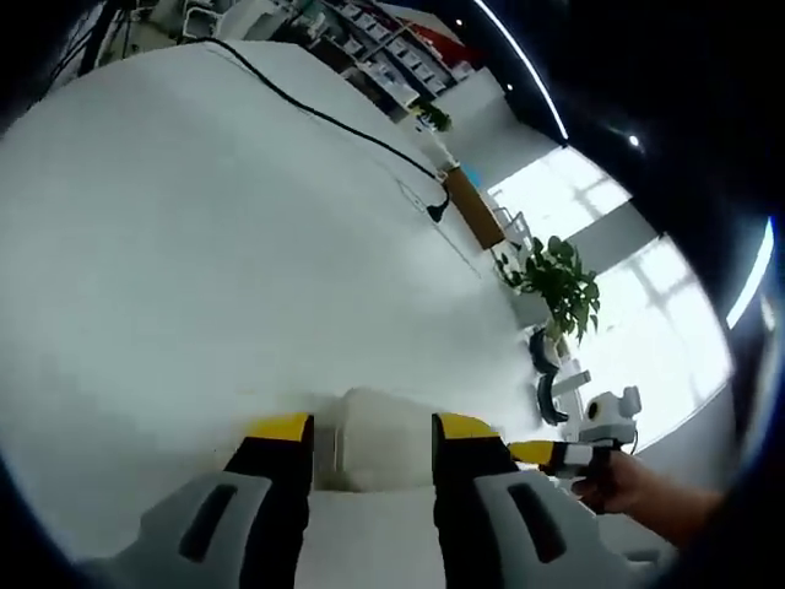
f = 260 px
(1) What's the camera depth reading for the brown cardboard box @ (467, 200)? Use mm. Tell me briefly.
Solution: Roughly 824 millimeters.
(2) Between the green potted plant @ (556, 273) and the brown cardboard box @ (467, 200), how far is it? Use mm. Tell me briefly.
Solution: 430 millimeters
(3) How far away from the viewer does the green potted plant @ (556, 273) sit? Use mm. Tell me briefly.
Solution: 810 millimeters.
